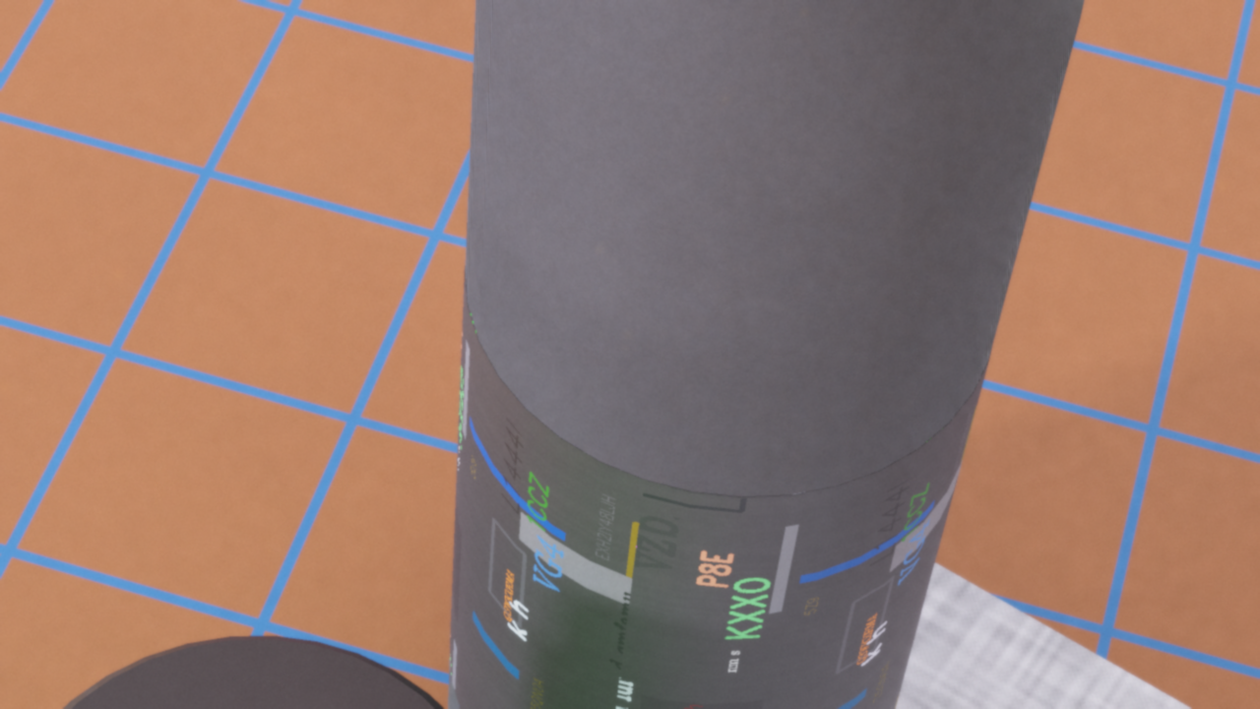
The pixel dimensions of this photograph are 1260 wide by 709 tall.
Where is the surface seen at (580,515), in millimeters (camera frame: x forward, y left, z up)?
(471, 8, -26)

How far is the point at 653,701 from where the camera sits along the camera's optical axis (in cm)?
50.4

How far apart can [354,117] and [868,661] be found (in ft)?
0.817

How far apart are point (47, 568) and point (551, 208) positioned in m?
0.239

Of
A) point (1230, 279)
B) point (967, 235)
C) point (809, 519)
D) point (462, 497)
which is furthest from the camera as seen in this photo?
point (1230, 279)

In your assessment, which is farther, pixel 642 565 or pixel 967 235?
pixel 642 565

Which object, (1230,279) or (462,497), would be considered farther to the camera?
(1230,279)

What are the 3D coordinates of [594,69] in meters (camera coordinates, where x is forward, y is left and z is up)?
(0.397, 0.005, 0.039)

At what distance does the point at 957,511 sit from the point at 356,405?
0.136 m

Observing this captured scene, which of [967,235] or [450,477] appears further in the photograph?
[450,477]

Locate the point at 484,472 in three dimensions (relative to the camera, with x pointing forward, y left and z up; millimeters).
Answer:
(491, 24, -20)

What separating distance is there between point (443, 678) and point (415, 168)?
5.61 inches

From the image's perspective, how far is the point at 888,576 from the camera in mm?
492

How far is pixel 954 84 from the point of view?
15.58 inches

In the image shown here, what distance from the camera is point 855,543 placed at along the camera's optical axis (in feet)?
1.556

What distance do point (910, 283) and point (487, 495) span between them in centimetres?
10.2

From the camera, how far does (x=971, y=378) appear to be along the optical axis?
0.464 m

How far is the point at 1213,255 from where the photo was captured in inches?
27.54

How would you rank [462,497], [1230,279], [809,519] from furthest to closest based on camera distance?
[1230,279] → [462,497] → [809,519]

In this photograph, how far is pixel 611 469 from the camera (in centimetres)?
45.7

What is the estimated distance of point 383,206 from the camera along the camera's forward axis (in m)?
0.691

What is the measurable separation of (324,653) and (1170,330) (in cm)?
29.6

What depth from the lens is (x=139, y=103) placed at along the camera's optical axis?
2.315 ft
